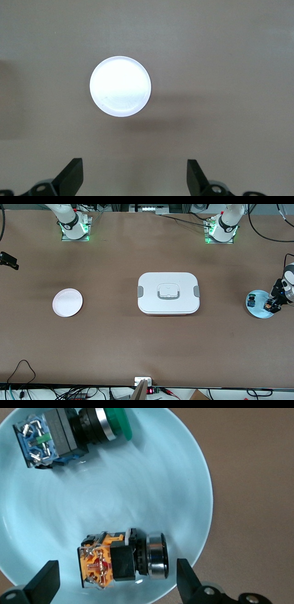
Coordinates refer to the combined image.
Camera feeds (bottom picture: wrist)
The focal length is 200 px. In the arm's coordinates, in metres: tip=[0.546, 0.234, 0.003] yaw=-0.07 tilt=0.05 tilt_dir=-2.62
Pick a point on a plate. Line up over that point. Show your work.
Plate: pixel (135, 491)
Going straight down, the gripper lands at: (119, 563)
Offset right in the image: about 0.014 m
Offset up in the image: about 0.059 m
Image right, in the arm's axes = (cos(yaw), sin(yaw)) = (cos(-0.07), sin(-0.07)) = (0.998, -0.070)
Image up, in the arm's axes = (-sin(yaw), cos(yaw)) = (0.070, 0.998)
Move = offset right * image right + offset up * image up = 0.014 * (0.998, -0.070) + 0.059 * (0.070, 0.998) = (0.018, 0.058) m
Target = tip + move = (0.546, 0.234) + (0.018, 0.058) = (0.564, 0.292) m
Distance to move = sqrt(0.018^2 + 0.058^2) = 0.061 m
Lined up before the move (within 0.02 m)? 0.061 >= 0.02, so no
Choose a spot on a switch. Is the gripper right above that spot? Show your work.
Switch: pixel (122, 561)
Going straight down, the gripper lands at: (119, 563)
Offset right in the image: about 0.005 m
Offset up in the image: about 0.012 m
Image right, in the arm's axes = (cos(yaw), sin(yaw)) = (cos(-0.07), sin(-0.07)) = (0.998, -0.070)
Image up, in the arm's axes = (-sin(yaw), cos(yaw)) = (0.070, 0.998)
Move = offset right * image right + offset up * image up = 0.005 * (0.998, -0.070) + 0.012 * (0.070, 0.998) = (0.006, 0.012) m
Target = tip + move = (0.546, 0.234) + (0.006, 0.012) = (0.552, 0.246) m
Distance to move = sqrt(0.006^2 + 0.012^2) = 0.013 m
Lined up (within 0.02 m)? 0.013 < 0.02, so yes
